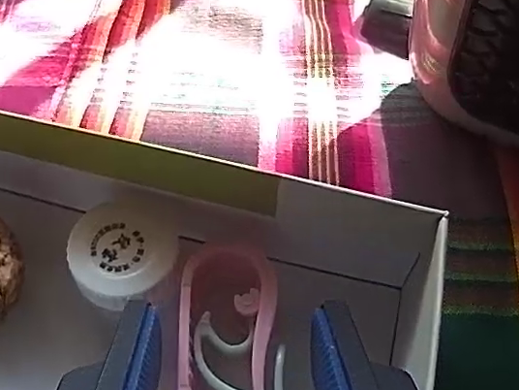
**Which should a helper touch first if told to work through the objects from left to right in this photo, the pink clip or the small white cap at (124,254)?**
the small white cap

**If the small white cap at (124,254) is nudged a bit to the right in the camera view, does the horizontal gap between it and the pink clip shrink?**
yes

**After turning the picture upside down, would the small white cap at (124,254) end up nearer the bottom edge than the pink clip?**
yes

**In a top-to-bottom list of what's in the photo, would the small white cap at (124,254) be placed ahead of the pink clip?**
yes

